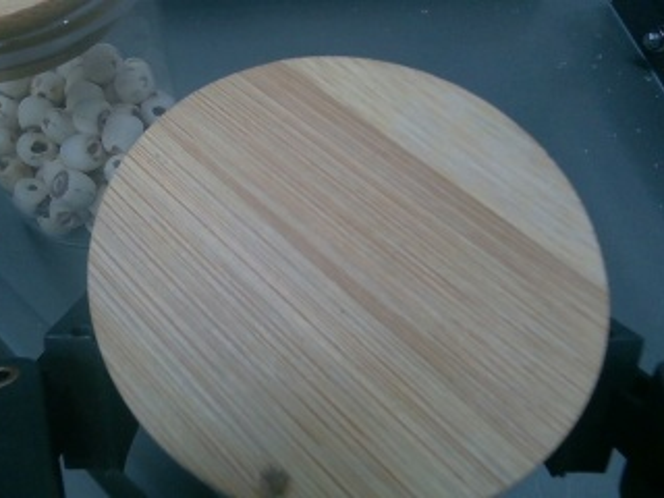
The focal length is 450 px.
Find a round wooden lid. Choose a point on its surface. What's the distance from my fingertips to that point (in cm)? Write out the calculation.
Where the fingertips would meet: pixel (311, 275), depth ~ 11.2 cm
Round wooden lid: pixel (351, 295), depth ~ 5.9 cm
Ahead = object depth - fingertip depth = 5.9 - 11.2 = -5.3 cm
Right of the fingertips ~ 0.1 cm
Down from the fingertips ~ 0.0 cm
Total distance = sqrt(ahead**2 + right**2 + down**2) = sqrt((-5.3)**2 + 0.1**2 + 0.0**2) = 5.3 cm
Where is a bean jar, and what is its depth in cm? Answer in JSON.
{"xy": [32, 77], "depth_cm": 8.7}
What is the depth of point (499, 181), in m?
0.065
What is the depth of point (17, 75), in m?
0.084
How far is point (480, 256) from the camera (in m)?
0.061
